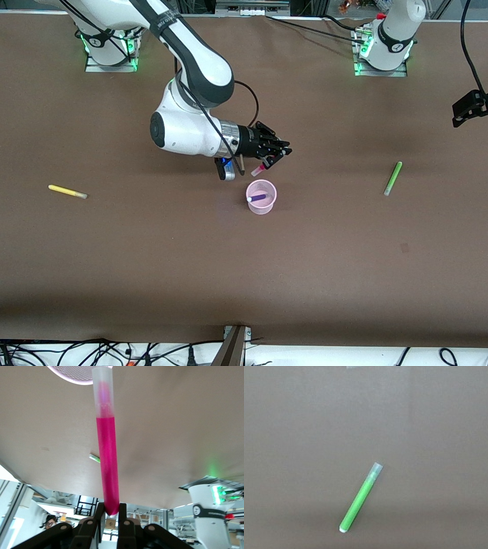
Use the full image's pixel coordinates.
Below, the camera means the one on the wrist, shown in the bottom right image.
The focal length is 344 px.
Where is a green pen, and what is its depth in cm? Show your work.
Pixel: (359, 498)
Opposite edges: (341, 532), (379, 463)
Span in the image = √((379 − 341)² + (532 − 463)²) = 79 px
Physical span ≈ 13.5 cm
Distance from the camera = focal length × physical span ÷ span in the image = 344 × 13.5 ÷ 79 = 58.8 cm
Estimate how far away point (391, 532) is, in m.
0.59
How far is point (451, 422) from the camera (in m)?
0.56
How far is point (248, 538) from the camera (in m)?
0.60
